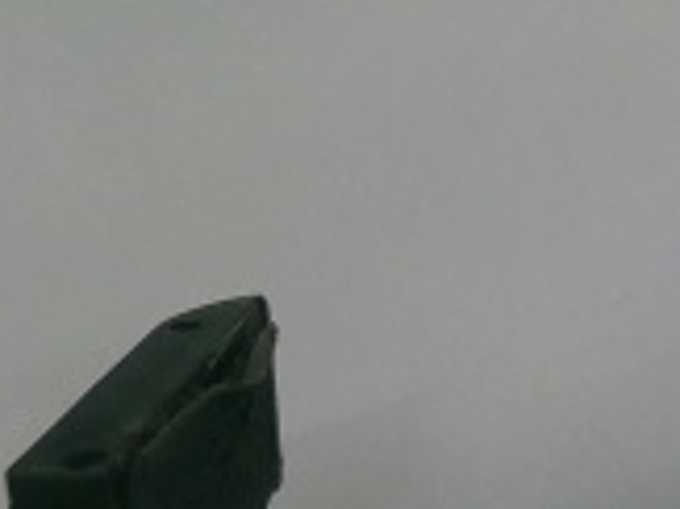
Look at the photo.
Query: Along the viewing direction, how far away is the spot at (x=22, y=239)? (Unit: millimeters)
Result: 191 millimeters
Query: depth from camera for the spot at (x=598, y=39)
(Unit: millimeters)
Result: 213 millimeters
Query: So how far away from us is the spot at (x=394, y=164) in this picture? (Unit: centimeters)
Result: 19.0 centimeters
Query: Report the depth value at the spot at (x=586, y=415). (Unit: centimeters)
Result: 13.8 centimeters
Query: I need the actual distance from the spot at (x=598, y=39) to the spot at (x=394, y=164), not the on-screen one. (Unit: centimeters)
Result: 6.4 centimeters
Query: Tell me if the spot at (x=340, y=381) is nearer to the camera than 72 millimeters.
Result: nope
